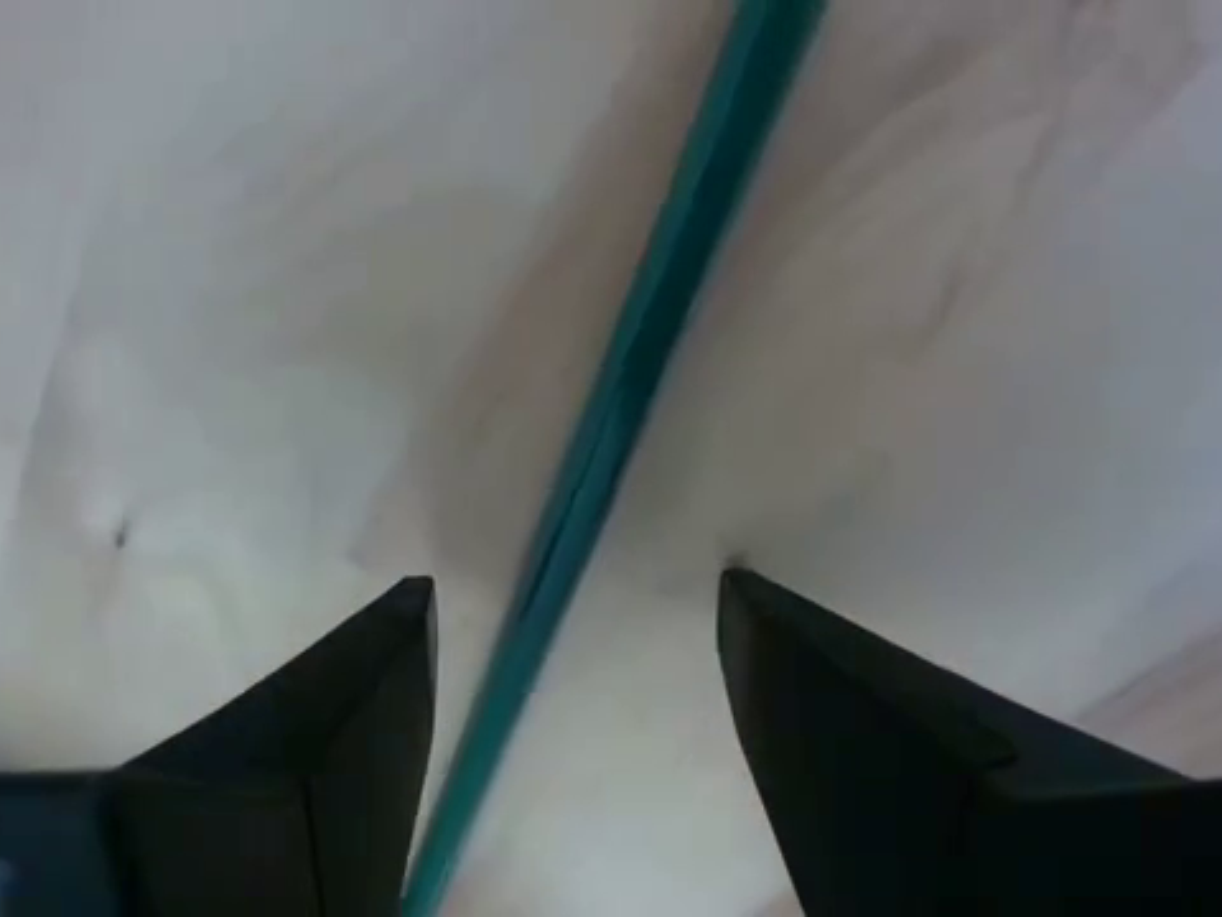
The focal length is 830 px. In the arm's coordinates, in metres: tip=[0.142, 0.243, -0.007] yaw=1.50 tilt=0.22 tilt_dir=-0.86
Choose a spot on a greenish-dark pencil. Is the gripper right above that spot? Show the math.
Greenish-dark pencil: at (655, 334)
Spot straight below the gripper: (578, 581)
Gap right in the picture ≈ 0.007 m
Gap up in the picture ≈ 0.037 m
Picture right, in the arm's axes = (cos(yaw), sin(yaw)) = (cos(1.50), sin(1.50)) = (0.071, 0.997)
Picture up, in the arm's axes = (-sin(yaw), cos(yaw)) = (-0.997, 0.071)
Move = gap right · picture right + gap up · picture up = 0.007 · (0.071, 0.997) + 0.037 · (-0.997, 0.071) = (-0.036, 0.010) m
Target = tip + move = (0.142, 0.243) + (-0.036, 0.010) = (0.106, 0.253) m
Distance to move = √((-0.036)² + 0.010²) = 0.037 m
Lined up (within 0.02 m)? 0.037 ≥ 0.02, so no
